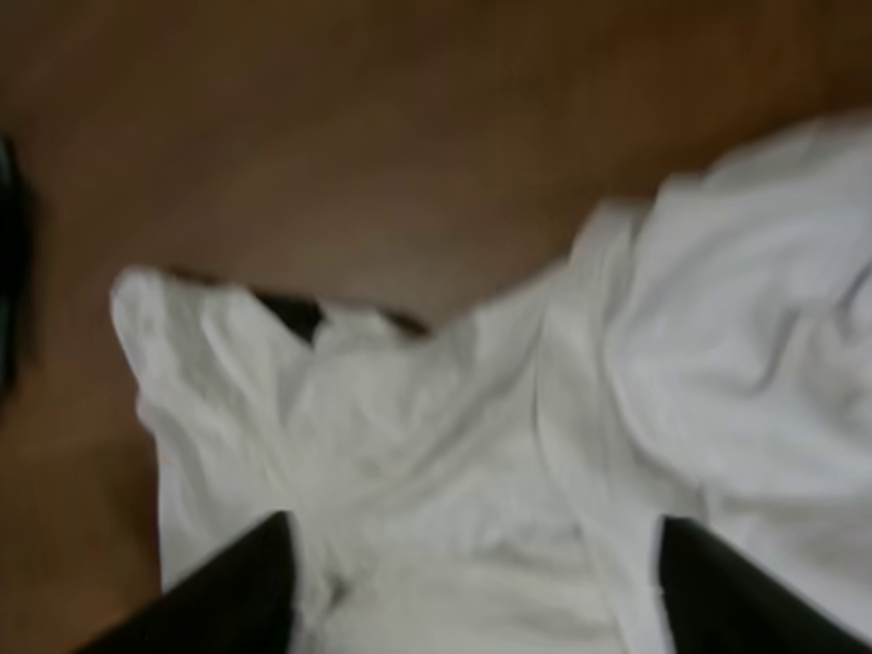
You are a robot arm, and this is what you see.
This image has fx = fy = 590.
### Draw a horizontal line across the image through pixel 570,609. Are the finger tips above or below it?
above

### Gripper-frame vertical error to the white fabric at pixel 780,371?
down by 3.1cm

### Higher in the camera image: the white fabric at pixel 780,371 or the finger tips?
the white fabric at pixel 780,371

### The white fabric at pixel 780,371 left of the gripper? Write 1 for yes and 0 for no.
0

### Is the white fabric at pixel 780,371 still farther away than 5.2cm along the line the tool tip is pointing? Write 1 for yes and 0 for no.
1

